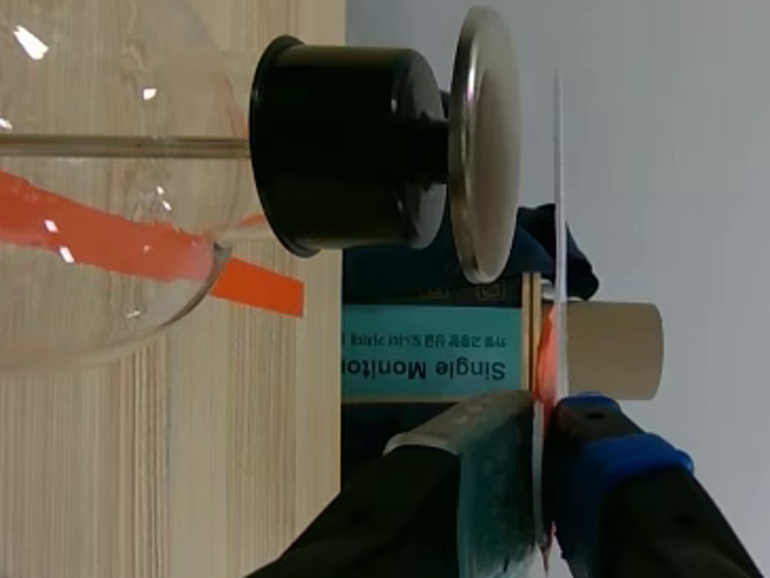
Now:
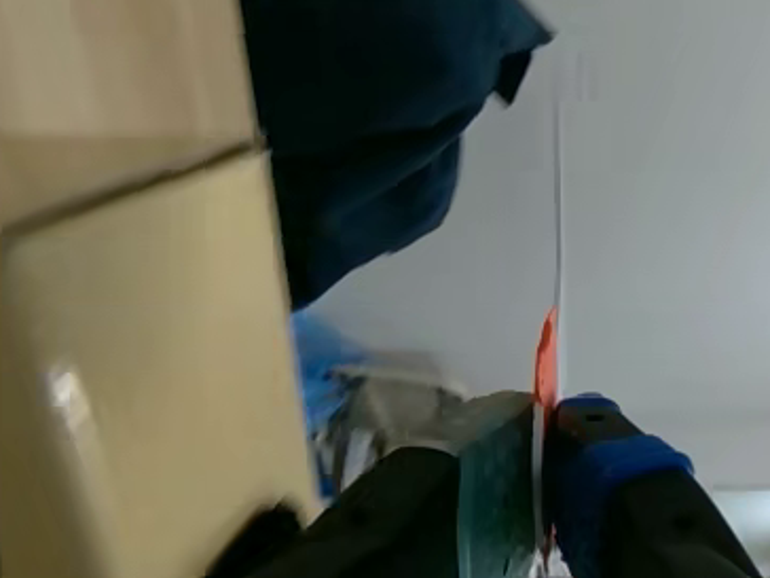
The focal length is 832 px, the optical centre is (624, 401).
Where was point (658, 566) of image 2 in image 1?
on the gripper
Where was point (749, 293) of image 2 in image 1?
out of view
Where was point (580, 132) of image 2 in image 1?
hidden
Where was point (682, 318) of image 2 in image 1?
out of view
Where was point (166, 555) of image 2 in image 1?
out of view
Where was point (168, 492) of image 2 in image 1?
out of view
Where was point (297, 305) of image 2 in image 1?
out of view
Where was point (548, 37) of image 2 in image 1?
hidden
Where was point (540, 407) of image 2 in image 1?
on the gripper
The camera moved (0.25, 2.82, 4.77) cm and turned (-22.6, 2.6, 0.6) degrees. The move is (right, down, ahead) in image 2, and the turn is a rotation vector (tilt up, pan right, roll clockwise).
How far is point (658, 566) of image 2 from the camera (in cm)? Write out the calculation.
Match in image 1: it moves with the camera, so can't triangulate
Depth by eye ≈ 8.5 cm
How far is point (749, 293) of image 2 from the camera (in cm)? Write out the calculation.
Match in image 1: out of view, so can't triangulate
Depth by eye ≈ 188.2 cm
